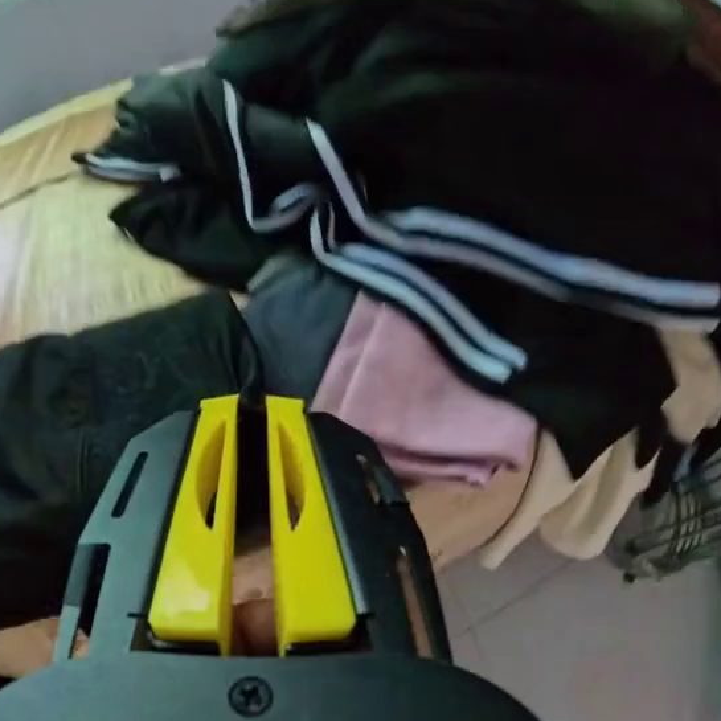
Is the spot at column 545, row 351 more in the foreground than the spot at column 159, row 152?
Answer:
Yes
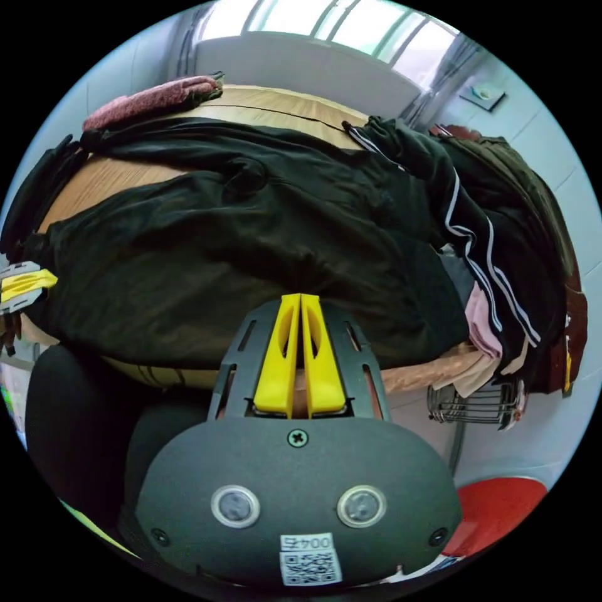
Is the spot at column 365, row 230 more in the foreground than the spot at column 352, row 177?
Answer:
Yes
